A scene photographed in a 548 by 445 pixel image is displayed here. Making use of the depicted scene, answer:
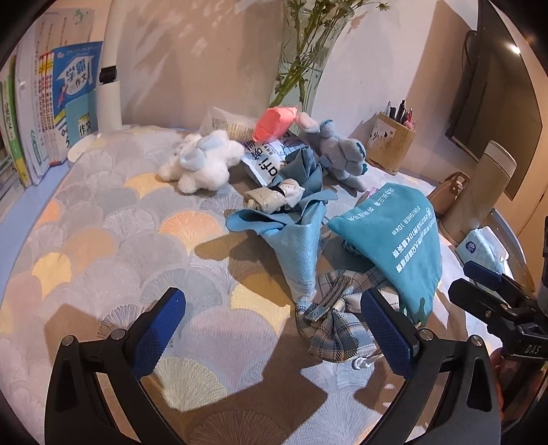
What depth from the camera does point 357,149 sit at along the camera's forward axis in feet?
0.691

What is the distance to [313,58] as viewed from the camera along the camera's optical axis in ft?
0.812

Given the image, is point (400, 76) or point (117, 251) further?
point (400, 76)

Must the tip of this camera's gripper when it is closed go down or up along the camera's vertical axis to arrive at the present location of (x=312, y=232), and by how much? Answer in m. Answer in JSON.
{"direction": "up", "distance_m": 0.032}

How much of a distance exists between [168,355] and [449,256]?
0.359 m

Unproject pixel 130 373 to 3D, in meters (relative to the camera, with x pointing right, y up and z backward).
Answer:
(-0.045, -0.047, -0.044)

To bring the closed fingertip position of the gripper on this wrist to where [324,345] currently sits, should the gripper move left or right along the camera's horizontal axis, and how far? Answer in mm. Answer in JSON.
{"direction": "right", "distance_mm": 31}

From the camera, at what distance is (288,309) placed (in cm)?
14.1

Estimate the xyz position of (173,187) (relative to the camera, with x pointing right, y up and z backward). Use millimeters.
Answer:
(-107, 45, -209)

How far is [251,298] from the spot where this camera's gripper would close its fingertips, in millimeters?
23

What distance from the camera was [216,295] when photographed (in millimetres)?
137

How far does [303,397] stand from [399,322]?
0.077 meters

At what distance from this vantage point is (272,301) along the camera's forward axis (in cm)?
14.4

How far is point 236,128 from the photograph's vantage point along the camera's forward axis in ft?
0.722

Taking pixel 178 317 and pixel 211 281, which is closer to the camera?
pixel 178 317

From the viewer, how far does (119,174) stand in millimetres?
202

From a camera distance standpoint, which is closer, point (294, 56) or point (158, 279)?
point (158, 279)

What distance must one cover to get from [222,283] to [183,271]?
0.031 meters

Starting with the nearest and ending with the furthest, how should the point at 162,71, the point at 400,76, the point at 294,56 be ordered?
the point at 294,56 < the point at 162,71 < the point at 400,76

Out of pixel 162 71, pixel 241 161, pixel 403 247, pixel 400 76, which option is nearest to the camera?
pixel 403 247

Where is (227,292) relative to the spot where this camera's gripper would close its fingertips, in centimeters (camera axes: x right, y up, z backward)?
(-3.1, -1.0, -1.0)

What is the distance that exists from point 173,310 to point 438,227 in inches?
15.88

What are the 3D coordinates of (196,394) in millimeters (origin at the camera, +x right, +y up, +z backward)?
(-43, -95, -86)

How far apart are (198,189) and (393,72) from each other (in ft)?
1.521

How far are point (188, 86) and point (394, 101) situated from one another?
43.9cm

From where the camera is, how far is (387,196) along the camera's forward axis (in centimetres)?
16.5

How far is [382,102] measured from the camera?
0.360 m
